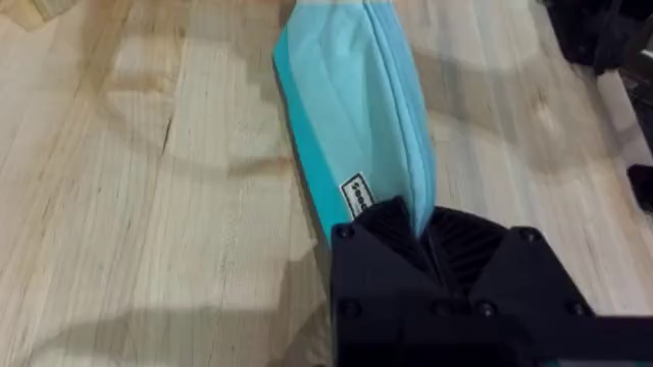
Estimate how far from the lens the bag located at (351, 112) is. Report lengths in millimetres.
218 millimetres.
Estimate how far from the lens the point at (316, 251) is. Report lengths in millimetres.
257 millimetres.
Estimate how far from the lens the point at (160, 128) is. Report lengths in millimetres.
269 millimetres.
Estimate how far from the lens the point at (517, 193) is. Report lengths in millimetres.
316 millimetres.
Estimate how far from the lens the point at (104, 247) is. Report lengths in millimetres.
229 millimetres.
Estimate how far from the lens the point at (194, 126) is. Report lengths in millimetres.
276 millimetres.
